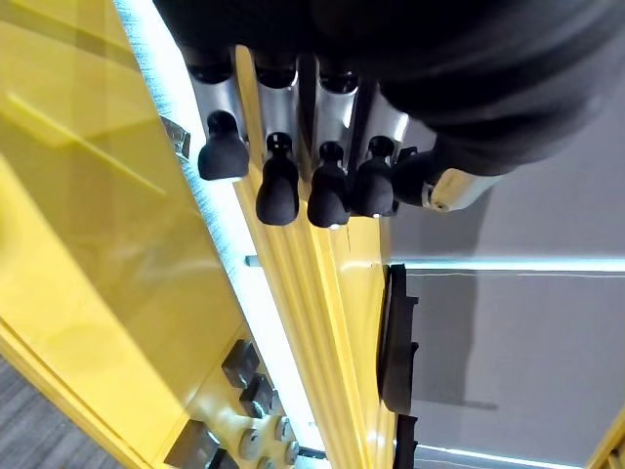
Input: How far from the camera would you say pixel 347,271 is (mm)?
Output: 212 millimetres
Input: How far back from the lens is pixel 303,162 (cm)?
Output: 11.1 centimetres
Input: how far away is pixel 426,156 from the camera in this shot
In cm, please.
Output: 9.5 centimetres
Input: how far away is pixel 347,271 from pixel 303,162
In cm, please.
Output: 11.4 centimetres
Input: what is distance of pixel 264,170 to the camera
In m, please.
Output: 0.107 metres
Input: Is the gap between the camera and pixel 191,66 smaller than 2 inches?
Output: No
